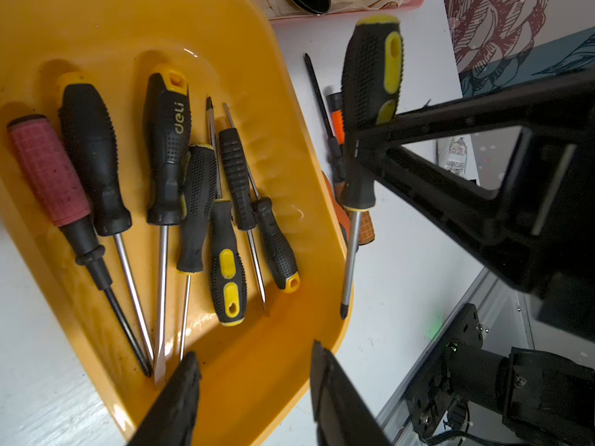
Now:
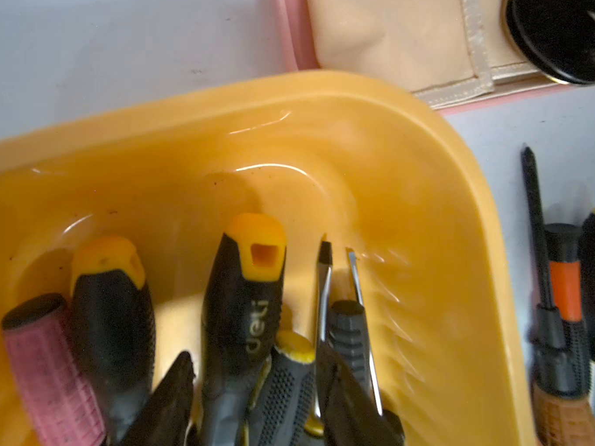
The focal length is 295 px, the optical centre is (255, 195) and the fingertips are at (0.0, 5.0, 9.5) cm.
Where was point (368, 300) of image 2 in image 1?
[239, 132]
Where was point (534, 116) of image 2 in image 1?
[306, 37]
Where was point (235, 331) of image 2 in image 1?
[166, 117]
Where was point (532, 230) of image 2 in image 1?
[316, 98]
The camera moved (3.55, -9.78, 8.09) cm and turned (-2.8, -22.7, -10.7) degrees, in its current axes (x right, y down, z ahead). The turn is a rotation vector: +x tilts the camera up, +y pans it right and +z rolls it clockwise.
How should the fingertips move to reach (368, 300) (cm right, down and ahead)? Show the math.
Same point in image 1: (239, 132)
Lens distortion: small
Without the rotation = (239, 132) rotated by (2.8, 22.7, 10.7) degrees = (375, 121)
Disparity in y = 121 - 300 = -179 px
Pixels from centre = 121 - 195 = -74 px
Depth = (focal length · move down - pixels from centre · move ahead) / disparity = (295 · (-9.78) - (-74) · 8.09) / (-179) = (-2885.1 - (-598.66)) / (-179) = -2286.44 / (-179) = 12.8 cm
Right of the camera ≈ 4.9 cm
Down from the camera ≈ 4.3 cm
Offset = (right, down, depth) - fingertips = (4.9, 4.3, 12.8) - (0.0, 5.0, 9.5) = (4.9, -0.7, 3.3) cm
Between the fingers? no
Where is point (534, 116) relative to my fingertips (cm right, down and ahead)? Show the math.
Same point in image 1: (306, 37)
Lens distortion: small, but non-square pixels can throw off triangulation
Depth ≈ 15.7 cm
Right of the camera ≈ 14.9 cm
Down from the camera ≈ -4.0 cm
Offset = (right, down, depth) - fingertips = (14.9, -4.0, 15.7) - (0.0, 5.0, 9.5) = (14.9, -9.0, 6.2) cm
Between the fingers? no
